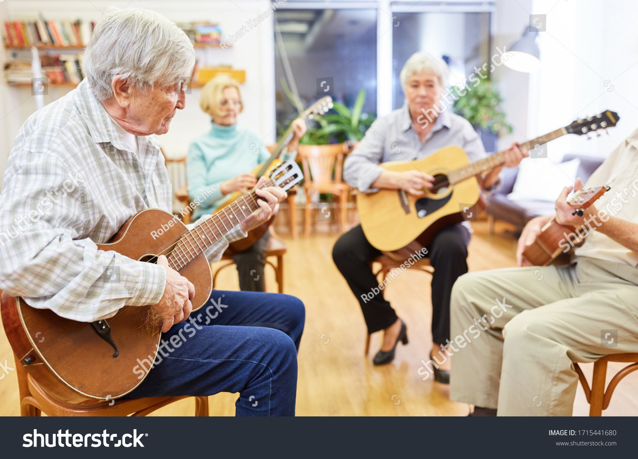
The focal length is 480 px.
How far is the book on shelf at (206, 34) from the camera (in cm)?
514.8
